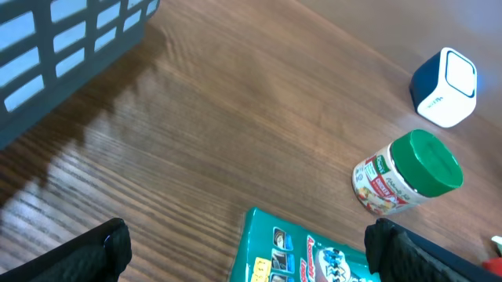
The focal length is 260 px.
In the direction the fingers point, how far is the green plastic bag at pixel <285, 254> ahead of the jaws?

6.9 centimeters

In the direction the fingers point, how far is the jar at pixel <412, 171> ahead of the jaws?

13.0 centimeters

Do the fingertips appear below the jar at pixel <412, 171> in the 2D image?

Yes

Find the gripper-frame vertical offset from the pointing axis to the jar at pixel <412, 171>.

Down: 5.8 centimeters

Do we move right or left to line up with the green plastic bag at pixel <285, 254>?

Right

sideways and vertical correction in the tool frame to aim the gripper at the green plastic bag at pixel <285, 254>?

Right: 2.7 centimeters / down: 9.5 centimeters

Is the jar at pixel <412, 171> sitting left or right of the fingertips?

Right

